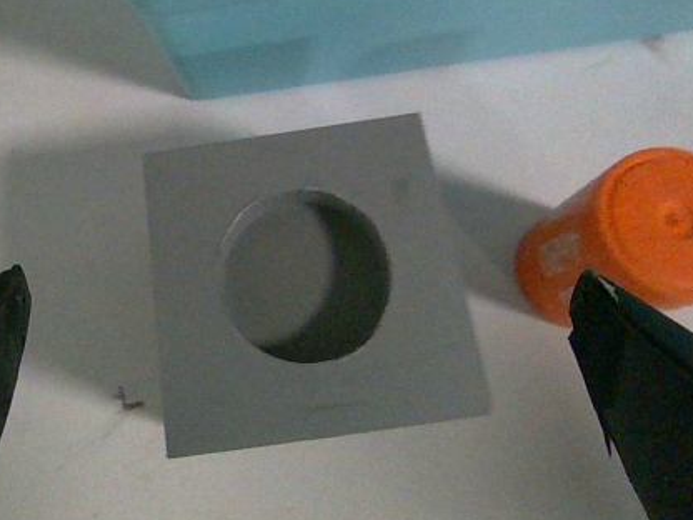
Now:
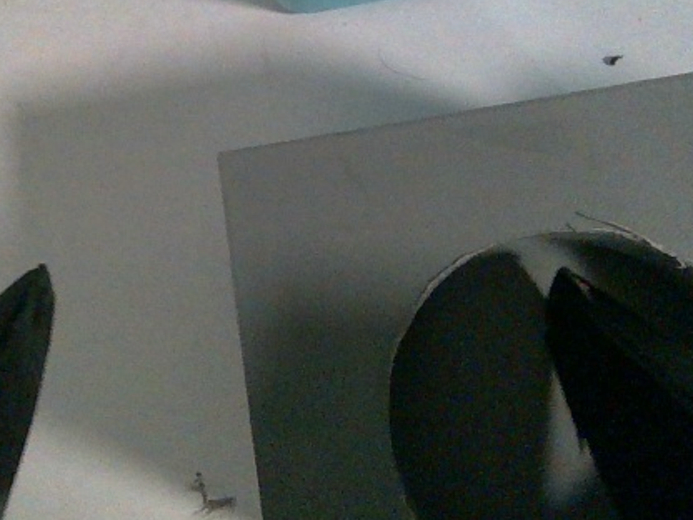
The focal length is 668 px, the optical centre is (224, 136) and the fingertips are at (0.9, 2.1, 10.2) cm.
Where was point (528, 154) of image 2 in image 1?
[287, 155]
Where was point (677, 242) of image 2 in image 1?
[346, 193]
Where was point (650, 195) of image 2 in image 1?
[337, 173]
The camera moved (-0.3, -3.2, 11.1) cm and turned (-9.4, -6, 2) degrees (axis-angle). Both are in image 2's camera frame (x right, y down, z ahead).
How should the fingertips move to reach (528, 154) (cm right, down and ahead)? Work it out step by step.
Match in image 1: (287, 155)
Lens distortion: small
With the camera's turn undone = (287, 155) rotated by (9.4, 6, -2) degrees = (358, 41)
Shift in x = 358 - 528 = -170 px
Pixels from centre = 358 - 224 = 134 px
Depth = (focal length * move right - pixels from centre * move ahead) / shift = (668 * (-0.3) - 134 * 11.1) / (-170) = (-200.4 - 1487.4) / (-170) = -1687.8 / (-170) = 9.9 cm
Right of the camera = (x - centre x) * depth / focal length = (528 - 224) * 9.9 / 668 = 4.5 cm
Down from the camera = (y - centre y) * depth / focal length = (154 - 136) * 9.9 / 668 = 0.3 cm
From the fingertips = (right, down, depth) - fingertips = (4.5, 0.3, 9.9) - (0.9, 2.1, 10.2) = (3.6, -1.8, -0.3) cm
Is that point where the fingertips would close? no
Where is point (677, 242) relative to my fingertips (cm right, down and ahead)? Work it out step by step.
Match in image 1: (346, 193)
Lens distortion: small
With the camera's turn undone = (346, 193) rotated by (9.4, 6, -2) degrees = (420, 77)
Shift in x = 420 - 677 = -257 px
Pixels from centre = 420 - 224 = 196 px
Depth = (focal length * move right - pixels from centre * move ahead) / shift = (668 * (-0.3) - 196 * 11.1) / (-257) = (-200.4 - 2175.6) / (-257) = -2376 / (-257) = 9.2 cm
Right of the camera = (x - centre x) * depth / focal length = (677 - 224) * 9.2 / 668 = 6.2 cm
Down from the camera = (y - centre y) * depth / focal length = (242 - 136) * 9.2 / 668 = 1.5 cm
From the fingertips = (right, down, depth) - fingertips = (6.2, 1.5, 9.2) - (0.9, 2.1, 10.2) = (5.3, -0.6, -1.0) cm
Is that point where the fingertips would close? no
